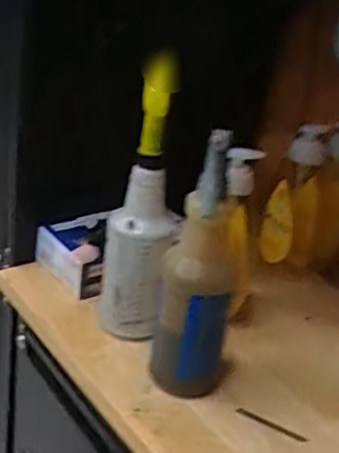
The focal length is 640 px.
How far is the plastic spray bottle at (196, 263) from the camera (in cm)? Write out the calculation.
Opposite edges: (215, 130), (181, 398)
Actual size: about 29.3 cm
Size in pixels = sqrt((215 - 181)^2 + (398 - 130)^2) = 270 px
Depth = focal length * actual size / size in pixels = 640 * 29.3 / 270 = 69.5 cm
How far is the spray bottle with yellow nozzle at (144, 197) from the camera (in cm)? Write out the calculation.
Opposite edges: (175, 58), (110, 333)
Actual size: about 33.5 cm
Size in pixels = sqrt((175 - 110)^2 + (333 - 58)^2) = 283 px
Depth = focal length * actual size / size in pixels = 640 * 33.5 / 283 = 75.8 cm
